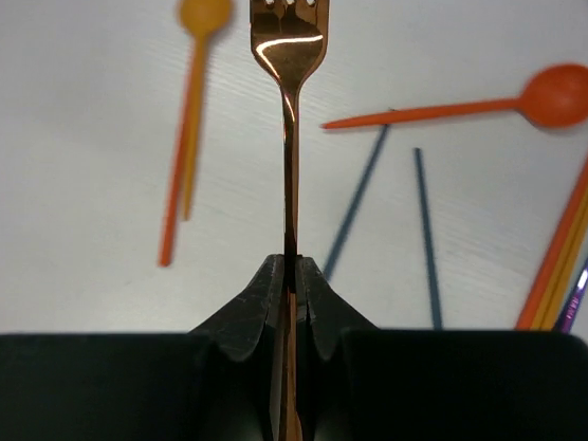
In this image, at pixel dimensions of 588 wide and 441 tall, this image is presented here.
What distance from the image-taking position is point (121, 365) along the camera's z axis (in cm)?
3.2

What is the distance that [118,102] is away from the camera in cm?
30.8

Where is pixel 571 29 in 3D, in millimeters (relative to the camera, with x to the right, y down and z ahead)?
(185, -127, 272)

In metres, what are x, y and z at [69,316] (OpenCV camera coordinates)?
(-0.170, 0.073, 0.313)

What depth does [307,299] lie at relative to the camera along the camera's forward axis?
0.098 metres

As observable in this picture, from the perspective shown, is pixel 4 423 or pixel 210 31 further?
pixel 210 31

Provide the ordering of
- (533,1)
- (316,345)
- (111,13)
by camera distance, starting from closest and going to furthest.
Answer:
(316,345) → (533,1) → (111,13)

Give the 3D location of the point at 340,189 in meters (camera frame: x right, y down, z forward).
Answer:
(0.032, -0.021, 0.290)

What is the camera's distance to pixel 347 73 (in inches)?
11.37

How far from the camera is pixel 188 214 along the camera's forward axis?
301mm

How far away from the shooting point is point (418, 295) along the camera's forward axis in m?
0.284

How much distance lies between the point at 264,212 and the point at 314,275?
179 mm

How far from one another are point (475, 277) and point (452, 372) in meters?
0.272

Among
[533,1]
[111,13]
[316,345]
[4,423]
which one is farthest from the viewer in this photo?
[111,13]

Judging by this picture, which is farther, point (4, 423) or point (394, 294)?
point (394, 294)

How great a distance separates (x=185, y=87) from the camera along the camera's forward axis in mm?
302

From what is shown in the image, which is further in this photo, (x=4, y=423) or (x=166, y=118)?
(x=166, y=118)

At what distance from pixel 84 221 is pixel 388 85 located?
0.244 meters

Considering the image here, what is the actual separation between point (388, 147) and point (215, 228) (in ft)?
0.442

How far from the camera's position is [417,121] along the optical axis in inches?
11.15

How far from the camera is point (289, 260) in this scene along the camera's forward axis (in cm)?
14.2

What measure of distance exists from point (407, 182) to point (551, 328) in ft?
0.431

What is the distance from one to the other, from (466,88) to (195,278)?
0.231 meters
